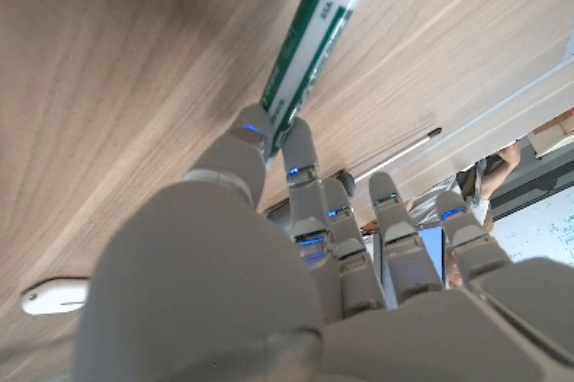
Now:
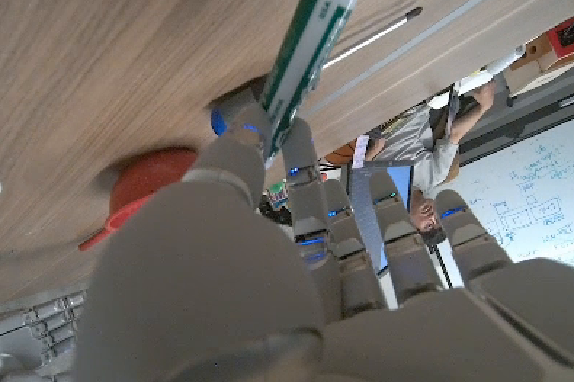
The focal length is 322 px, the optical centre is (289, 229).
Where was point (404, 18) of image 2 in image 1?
[427, 137]
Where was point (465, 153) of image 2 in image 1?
[498, 207]
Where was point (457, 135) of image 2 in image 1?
[486, 191]
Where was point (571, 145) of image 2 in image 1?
out of view
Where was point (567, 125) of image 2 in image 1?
out of view
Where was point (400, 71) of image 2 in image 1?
[426, 163]
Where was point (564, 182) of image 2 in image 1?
out of view
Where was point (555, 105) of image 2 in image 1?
out of view
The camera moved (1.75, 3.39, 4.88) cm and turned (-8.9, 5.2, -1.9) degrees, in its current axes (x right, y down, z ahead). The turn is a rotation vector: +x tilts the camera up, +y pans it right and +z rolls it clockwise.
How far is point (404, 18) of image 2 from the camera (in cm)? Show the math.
Match in image 1: (427, 137)
Lens distortion: small, but non-square pixels can throw off triangulation
Depth ≈ 28.8 cm
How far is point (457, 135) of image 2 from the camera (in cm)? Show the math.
Match in image 1: (486, 191)
Lens distortion: small, but non-square pixels can throw off triangulation
Depth ≈ 165.8 cm
